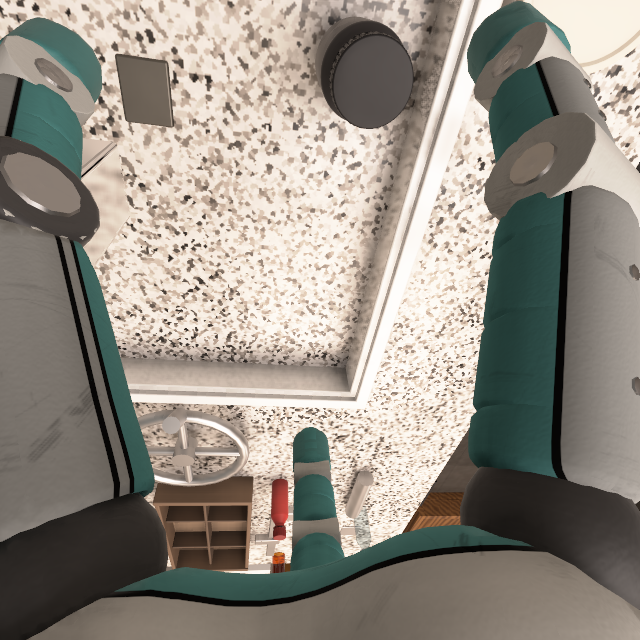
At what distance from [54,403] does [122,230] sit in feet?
1.176

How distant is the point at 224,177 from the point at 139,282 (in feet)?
0.472

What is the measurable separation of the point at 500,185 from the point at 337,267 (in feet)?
1.094

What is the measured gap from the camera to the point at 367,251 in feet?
1.265

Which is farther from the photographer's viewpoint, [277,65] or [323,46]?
[277,65]

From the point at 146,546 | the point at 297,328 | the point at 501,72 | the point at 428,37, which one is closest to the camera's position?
the point at 146,546

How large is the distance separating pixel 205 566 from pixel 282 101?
852mm

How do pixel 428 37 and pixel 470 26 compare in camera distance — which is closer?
pixel 470 26

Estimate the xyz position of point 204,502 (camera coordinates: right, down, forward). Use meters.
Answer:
(-0.179, 0.283, 0.602)

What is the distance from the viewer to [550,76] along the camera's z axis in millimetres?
67

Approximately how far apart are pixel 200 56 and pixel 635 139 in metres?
0.362

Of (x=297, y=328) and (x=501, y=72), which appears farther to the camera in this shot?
(x=297, y=328)

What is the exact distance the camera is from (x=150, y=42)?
10.54 inches

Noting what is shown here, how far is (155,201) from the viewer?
339 mm

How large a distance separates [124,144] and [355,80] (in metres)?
0.199

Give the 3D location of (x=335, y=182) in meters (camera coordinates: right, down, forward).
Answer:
(0.014, -0.120, 0.339)

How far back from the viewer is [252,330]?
0.441 meters

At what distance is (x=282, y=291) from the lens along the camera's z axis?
1.344 ft

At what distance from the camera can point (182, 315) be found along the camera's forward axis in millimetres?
421

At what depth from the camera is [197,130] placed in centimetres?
30.5

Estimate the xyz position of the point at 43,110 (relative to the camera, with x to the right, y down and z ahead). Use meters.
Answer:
(-0.047, -0.035, 0.065)

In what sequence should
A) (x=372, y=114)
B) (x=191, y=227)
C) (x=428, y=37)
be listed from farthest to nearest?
(x=191, y=227) > (x=428, y=37) > (x=372, y=114)

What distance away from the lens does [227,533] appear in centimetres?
75.7
